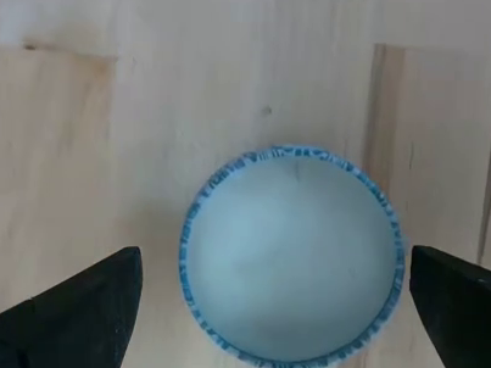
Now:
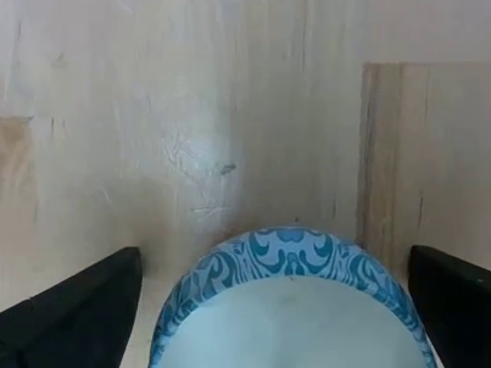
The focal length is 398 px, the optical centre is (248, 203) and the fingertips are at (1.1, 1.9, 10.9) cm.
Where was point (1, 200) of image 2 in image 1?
[81, 121]
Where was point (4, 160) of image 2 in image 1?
[89, 89]
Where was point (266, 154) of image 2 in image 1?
[296, 104]
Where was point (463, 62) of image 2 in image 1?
[446, 52]
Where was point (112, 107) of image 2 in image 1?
[183, 59]
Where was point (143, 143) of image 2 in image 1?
[203, 87]
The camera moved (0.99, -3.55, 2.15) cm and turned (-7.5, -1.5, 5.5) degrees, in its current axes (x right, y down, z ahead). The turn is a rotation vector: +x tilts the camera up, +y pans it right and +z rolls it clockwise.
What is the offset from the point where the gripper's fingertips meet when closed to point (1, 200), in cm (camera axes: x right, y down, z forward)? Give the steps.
Match in image 1: (81, 121)
Lens distortion: small
With the camera's turn undone = (81, 121) rotated by (7.5, 1.5, -5.5) degrees = (78, 83)
Shift in y = 83 - 200 = -117 px
Pixels from centre = 83 - 203 = -120 px
Depth = (focal length · move down - pixels from centre · move ahead) / shift = (398 · (-3.55) - (-120) · 2.15) / (-117) = (-1412.9 - (-258)) / (-117) = -1154.9 / (-117) = 9.9 cm
Right of the camera = (x - centre x) · depth / focal length = (1 - 248) · 9.9 / 398 = -6.1 cm
Down from the camera = (y - centre y) · depth / focal length = (200 - 203) · 9.9 / 398 = -0.1 cm
Offset = (right, down, depth) - fingertips = (-6.1, -0.1, 9.9) - (1.1, 1.9, 10.9) = (-7.2, -2.0, -1.0) cm
If I closed now, would that point be between the fingertips? no
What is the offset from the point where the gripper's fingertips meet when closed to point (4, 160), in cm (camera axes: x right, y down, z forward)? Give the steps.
Match in image 1: (89, 89)
Lens distortion: small
With the camera's turn undone = (89, 89) rotated by (7.5, 1.5, -5.5) degrees = (81, 48)
Shift in y = 48 - 160 = -112 px
Pixels from centre = 48 - 203 = -155 px
Depth = (focal length · move down - pixels from centre · move ahead) / shift = (398 · (-3.55) - (-155) · 2.15) / (-112) = (-1412.9 - (-333.25)) / (-112) = -1079.65 / (-112) = 9.6 cm
Right of the camera = (x - centre x) · depth / focal length = (4 - 248) · 9.6 / 398 = -5.9 cm
Down from the camera = (y - centre y) · depth / focal length = (160 - 203) · 9.6 / 398 = -1.0 cm
Offset = (right, down, depth) - fingertips = (-5.9, -1.0, 9.6) - (1.1, 1.9, 10.9) = (-7.0, -2.9, -1.3) cm
If I closed now, would that point be between the fingertips? no
